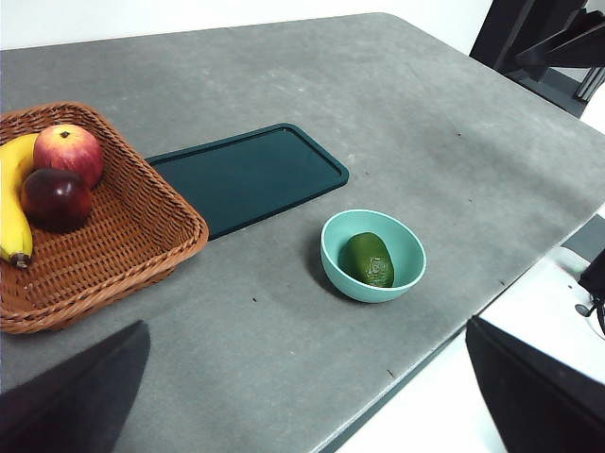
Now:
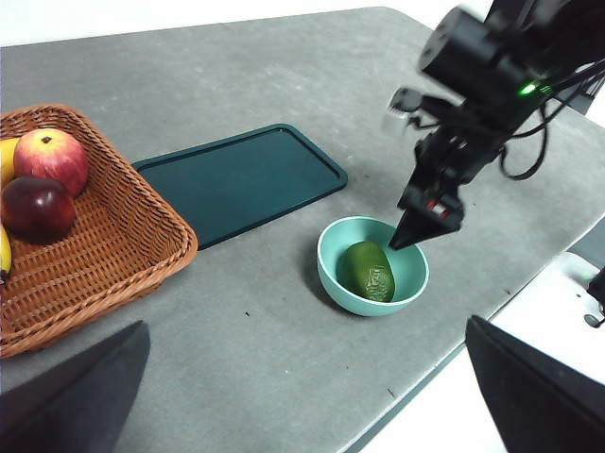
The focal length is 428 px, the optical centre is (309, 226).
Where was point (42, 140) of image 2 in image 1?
[60, 134]
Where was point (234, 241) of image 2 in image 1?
[242, 232]
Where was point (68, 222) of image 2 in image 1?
[85, 211]
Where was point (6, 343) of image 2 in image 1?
[32, 320]
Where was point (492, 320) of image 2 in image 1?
[488, 311]
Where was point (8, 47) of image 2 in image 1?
[22, 49]
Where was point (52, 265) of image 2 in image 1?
[70, 252]
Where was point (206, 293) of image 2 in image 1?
[215, 280]
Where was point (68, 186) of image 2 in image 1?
[85, 178]
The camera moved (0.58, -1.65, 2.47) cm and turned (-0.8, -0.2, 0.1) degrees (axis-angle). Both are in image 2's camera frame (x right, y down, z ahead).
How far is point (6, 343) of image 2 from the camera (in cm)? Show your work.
In image 1: (32, 320)
Lens distortion: small
With the camera's turn undone = (32, 320) rotated by (0.8, 0.2, -0.1) degrees = (35, 314)
Disparity in x = 35 - 6 = 29 px
Pixels from centre = 35 - 309 = -274 px
Depth = (focal length * move right - pixels from centre * move ahead) / disparity = (428 * 0.58 - (-274) * 2.47) / 29 = (248.24 - (-676.78)) / 29 = 925.02 / 29 = 31.9 cm
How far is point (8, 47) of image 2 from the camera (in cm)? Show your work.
In image 1: (22, 49)
Lens distortion: small
With the camera's turn undone = (22, 49) rotated by (0.8, 0.2, -0.1) degrees = (22, 43)
Disparity in x = 22 - 8 = 14 px
Pixels from centre = 22 - 309 = -287 px
Depth = (focal length * move right - pixels from centre * move ahead) / disparity = (428 * 0.58 - (-287) * 2.47) / 14 = (248.24 - (-708.89)) / 14 = 957.13 / 14 = 68.4 cm
